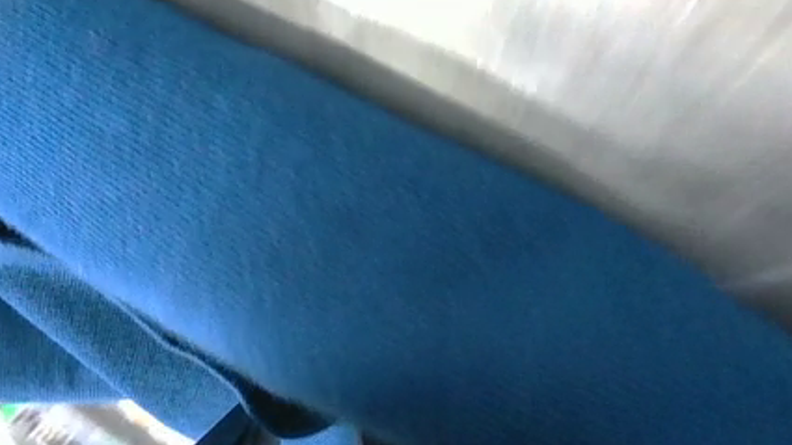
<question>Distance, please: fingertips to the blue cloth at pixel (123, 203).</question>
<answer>~7.2 cm.</answer>
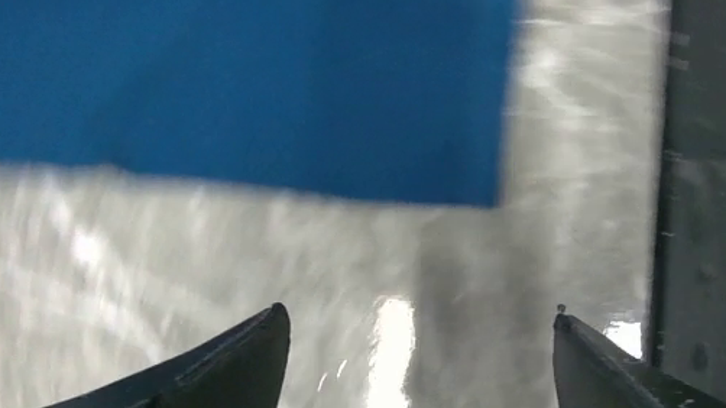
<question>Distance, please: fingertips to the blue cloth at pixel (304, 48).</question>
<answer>~16.6 cm.</answer>
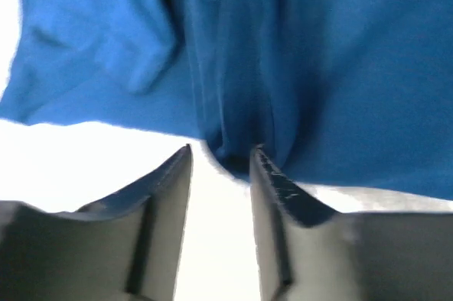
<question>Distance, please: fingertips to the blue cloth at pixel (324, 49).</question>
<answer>~7.6 cm.</answer>
